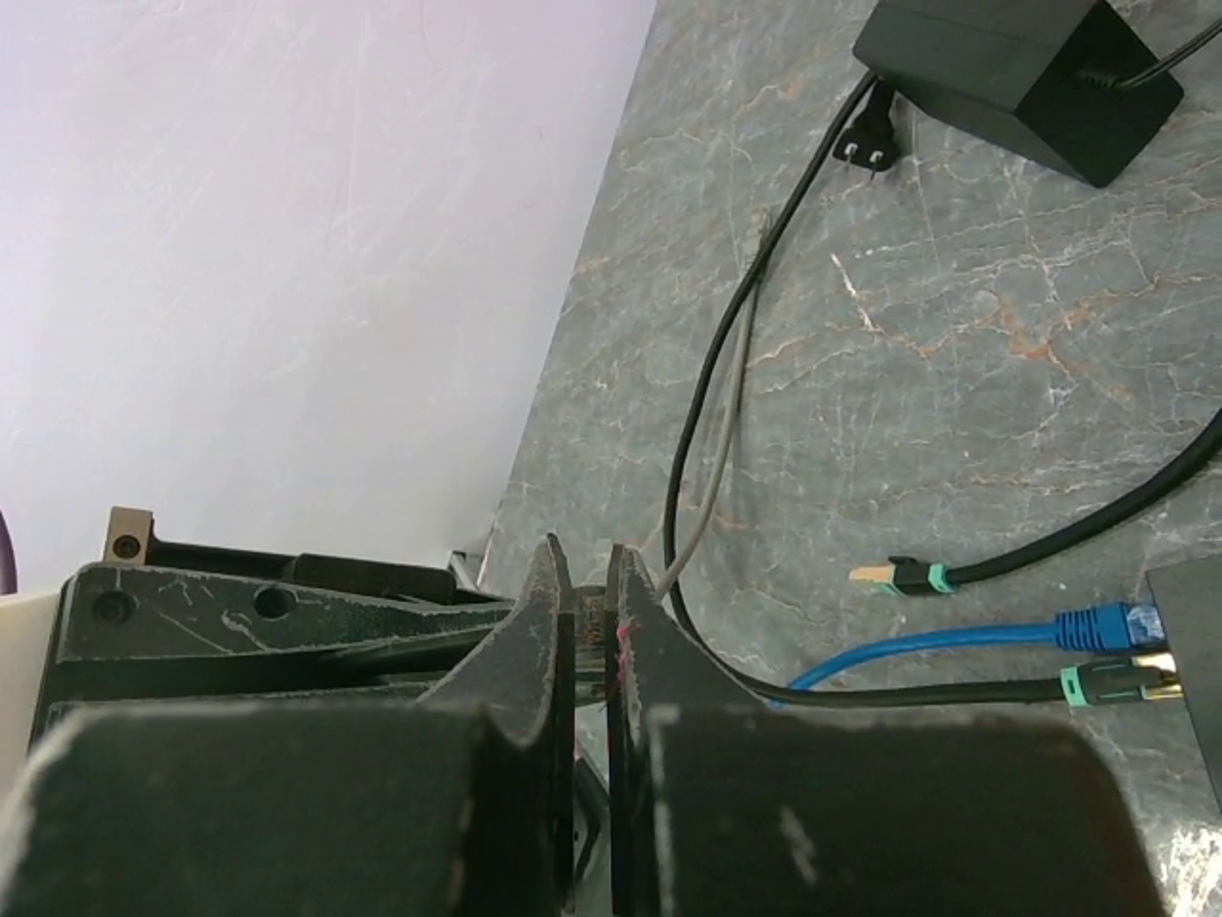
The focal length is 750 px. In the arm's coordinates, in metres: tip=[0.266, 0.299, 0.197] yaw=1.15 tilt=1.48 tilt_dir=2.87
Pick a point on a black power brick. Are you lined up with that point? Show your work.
Black power brick: pixel (1012, 65)
Spot straight below the gripper: (1064, 668)
Offset right in the picture: about 0.069 m, ignoring height (the point only appears left of the landing spot because of the viewpoint)
Offset up in the picture: about 0.172 m
Picture right, in the arm's axes = (cos(yaw), sin(yaw)) = (cos(1.15), sin(1.15)) = (0.408, 0.913)
Picture up, in the arm's axes = (-sin(yaw), cos(yaw)) = (-0.913, 0.408)
Move = offset right * picture right + offset up * picture up = 0.069 * (0.408, 0.913) + 0.172 * (-0.913, 0.408) = (-0.129, 0.133) m
New position = tip + move = (0.266, 0.299) + (-0.129, 0.133) = (0.137, 0.432) m
Distance to move = sqrt((-0.129)^2 + 0.133^2) = 0.185 m
Lined up (within 0.02 m)? 0.185 >= 0.02, so no
